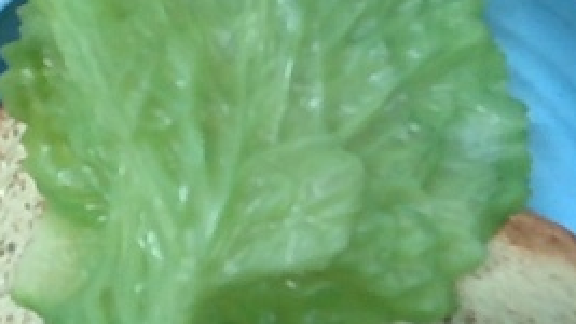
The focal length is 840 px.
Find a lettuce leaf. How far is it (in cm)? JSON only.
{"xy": [251, 139], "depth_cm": 13.9}
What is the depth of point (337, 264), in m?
0.144
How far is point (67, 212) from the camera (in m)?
0.151
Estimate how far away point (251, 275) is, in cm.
13.7
